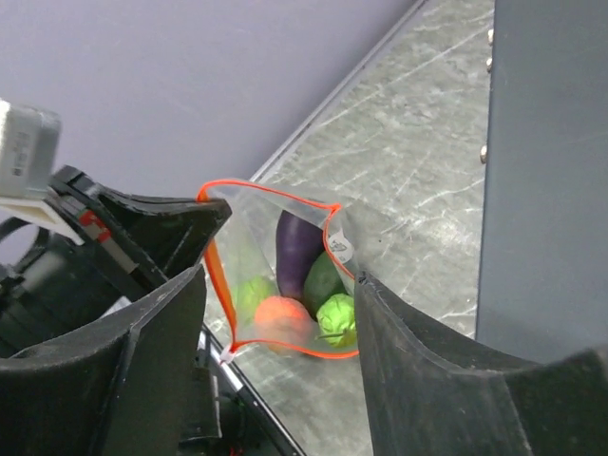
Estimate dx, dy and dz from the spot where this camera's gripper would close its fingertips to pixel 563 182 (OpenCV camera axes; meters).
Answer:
(0.122, -0.038, 0.031)

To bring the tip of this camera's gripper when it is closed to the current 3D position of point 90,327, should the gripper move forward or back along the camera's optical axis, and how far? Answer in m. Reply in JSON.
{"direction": "back", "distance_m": 0.057}

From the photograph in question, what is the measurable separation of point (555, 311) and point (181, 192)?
1.852 feet

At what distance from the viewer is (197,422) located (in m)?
0.373

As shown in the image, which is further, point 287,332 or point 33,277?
point 287,332

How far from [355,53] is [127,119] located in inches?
16.28

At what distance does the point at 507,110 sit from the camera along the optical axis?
21.0 centimetres

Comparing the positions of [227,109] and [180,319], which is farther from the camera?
[227,109]

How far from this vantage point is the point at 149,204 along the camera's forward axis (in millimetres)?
268

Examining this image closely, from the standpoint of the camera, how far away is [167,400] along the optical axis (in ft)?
0.342

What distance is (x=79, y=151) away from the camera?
0.508 m

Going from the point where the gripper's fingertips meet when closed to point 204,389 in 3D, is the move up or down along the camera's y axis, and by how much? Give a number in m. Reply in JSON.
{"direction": "down", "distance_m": 0.139}

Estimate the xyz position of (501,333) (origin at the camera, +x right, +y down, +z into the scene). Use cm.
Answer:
(7.8, 4.2, 16.5)

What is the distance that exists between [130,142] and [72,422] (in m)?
0.544

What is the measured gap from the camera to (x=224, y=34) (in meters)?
0.555

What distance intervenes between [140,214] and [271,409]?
1.083 ft

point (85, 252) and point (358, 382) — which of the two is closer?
point (85, 252)

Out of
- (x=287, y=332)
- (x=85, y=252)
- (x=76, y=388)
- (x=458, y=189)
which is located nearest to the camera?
(x=76, y=388)

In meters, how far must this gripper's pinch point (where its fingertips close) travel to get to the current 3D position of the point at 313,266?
0.312

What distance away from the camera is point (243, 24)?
22.27 inches

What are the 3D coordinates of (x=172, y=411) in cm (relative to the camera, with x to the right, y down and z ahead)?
(-3.5, 4.9, 10.8)

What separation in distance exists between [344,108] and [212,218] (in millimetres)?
418

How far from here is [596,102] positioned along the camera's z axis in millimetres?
189

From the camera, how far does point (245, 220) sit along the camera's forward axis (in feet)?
2.058

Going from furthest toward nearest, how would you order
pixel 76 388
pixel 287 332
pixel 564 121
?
pixel 287 332, pixel 564 121, pixel 76 388

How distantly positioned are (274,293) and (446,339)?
1.429ft

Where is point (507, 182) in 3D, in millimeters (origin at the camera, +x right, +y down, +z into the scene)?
(94, -21, 193)
